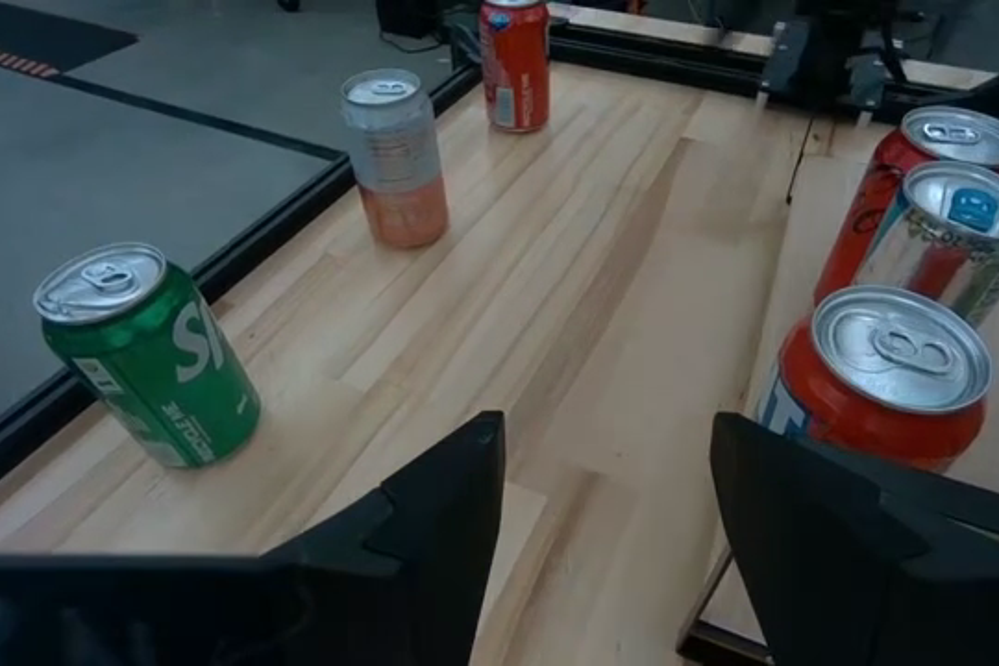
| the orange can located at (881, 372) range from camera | 0.186 m |
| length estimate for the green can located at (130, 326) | 0.128 m |
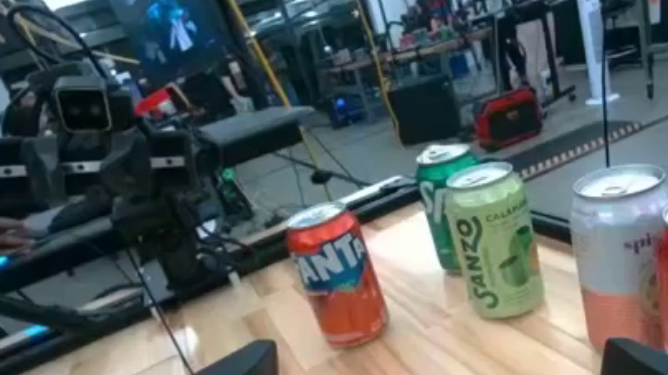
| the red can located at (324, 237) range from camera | 0.442 m |
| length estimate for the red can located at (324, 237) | 0.126 m |
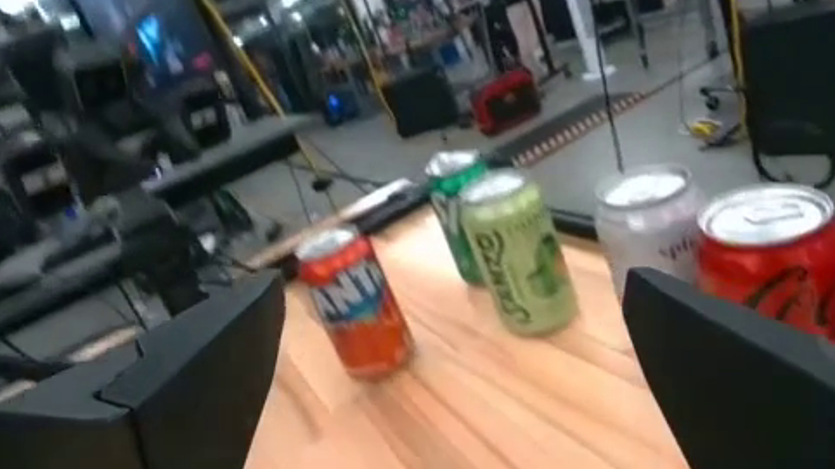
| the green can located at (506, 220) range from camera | 0.410 m |
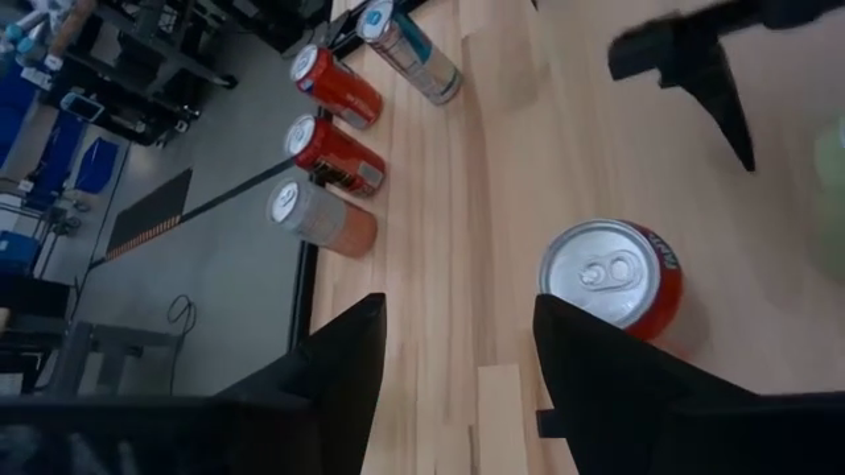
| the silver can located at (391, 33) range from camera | 0.450 m |
